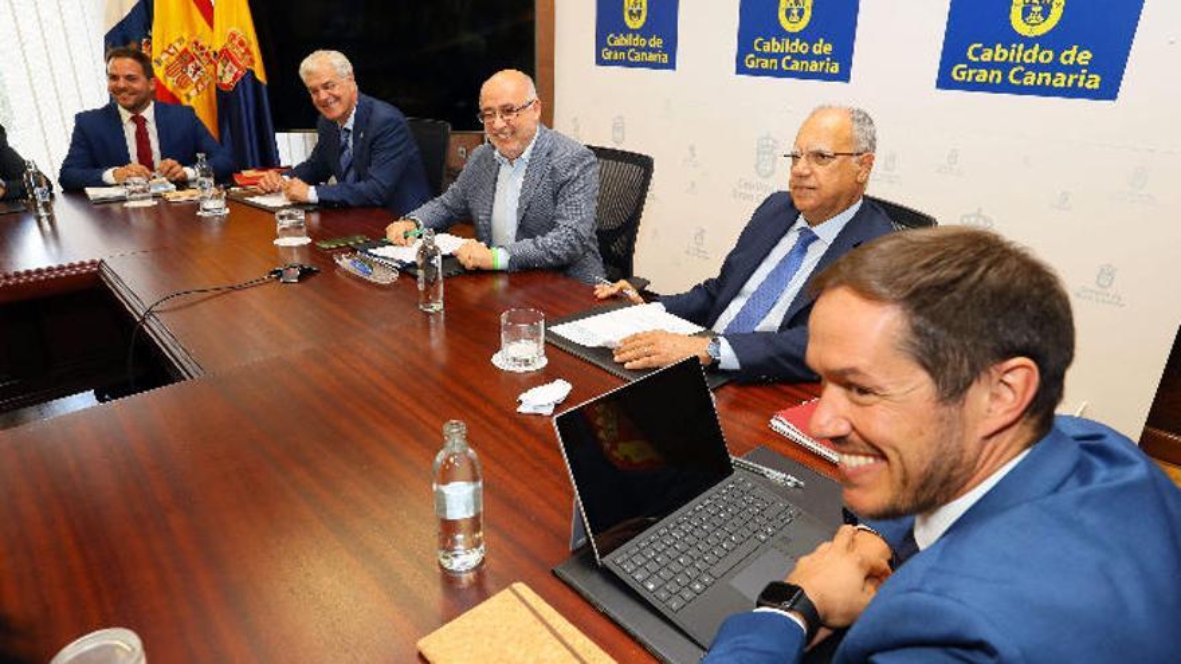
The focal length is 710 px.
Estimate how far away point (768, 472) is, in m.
1.14
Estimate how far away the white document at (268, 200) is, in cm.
305.4
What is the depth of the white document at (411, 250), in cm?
231.2
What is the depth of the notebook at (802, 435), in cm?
129.2
